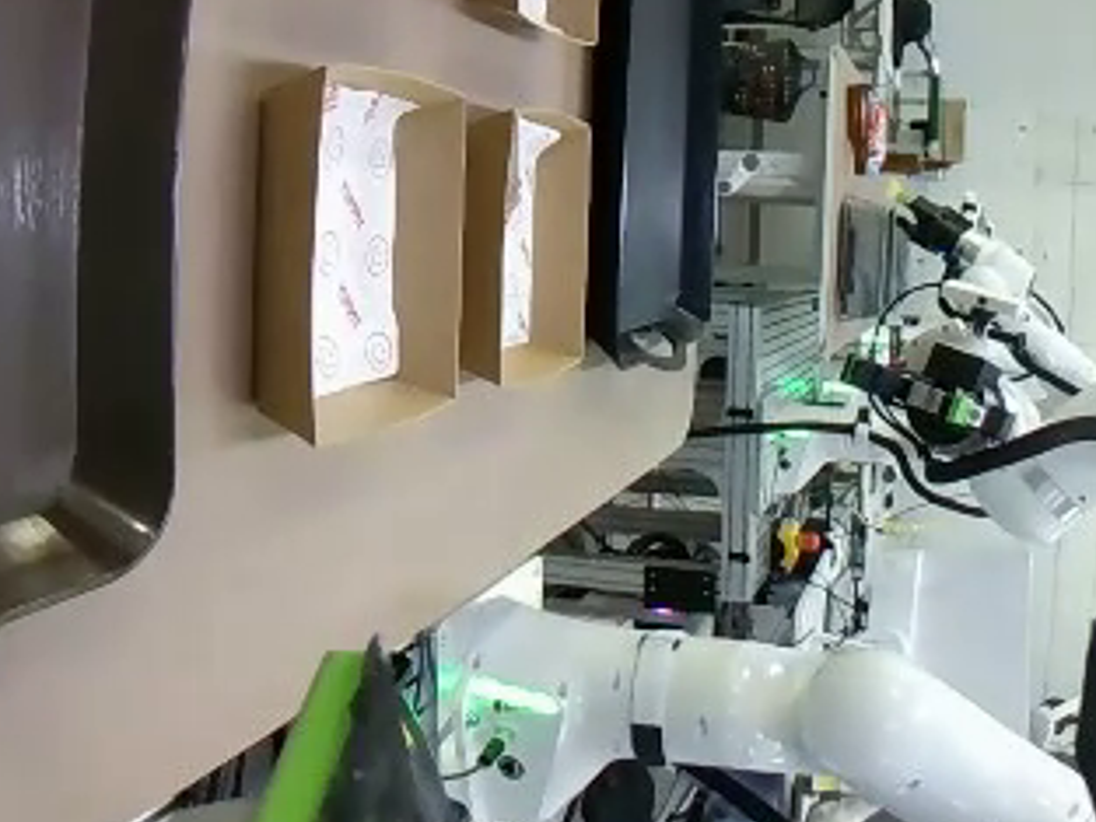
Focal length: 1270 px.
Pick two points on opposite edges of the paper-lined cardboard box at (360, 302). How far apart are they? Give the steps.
True size ~ 15.5 cm
Edges: (360, 68), (360, 431)
Size in the image = 431 - 68 = 363 px
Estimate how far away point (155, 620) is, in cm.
39.5
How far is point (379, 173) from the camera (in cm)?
55.8
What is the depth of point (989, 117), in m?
4.83
